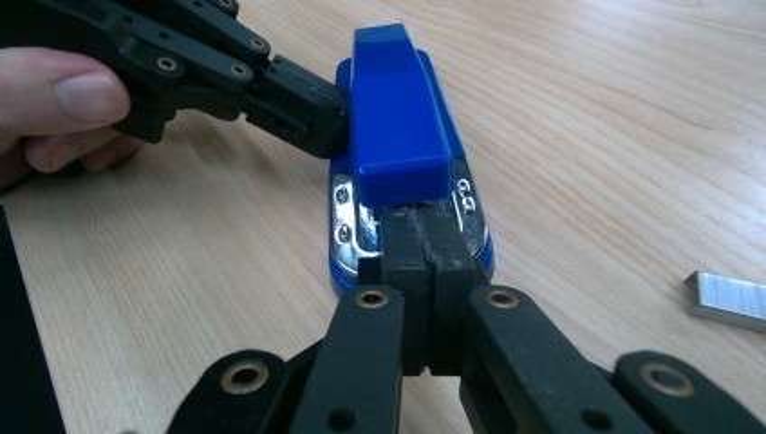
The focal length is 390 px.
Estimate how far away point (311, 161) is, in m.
0.178
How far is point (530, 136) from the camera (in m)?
0.174
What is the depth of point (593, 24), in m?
0.218
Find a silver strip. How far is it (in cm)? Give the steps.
Position in the image: (727, 299)
Edges: (721, 322), (731, 278)
Apparent size = sqrt((731 - 721)**2 + (322 - 278)**2) = 45 px
Actual size ~ 1.4 cm
Depth = focal length * actual size / apparent size = 390 * 1.4 / 45 = 12.1 cm
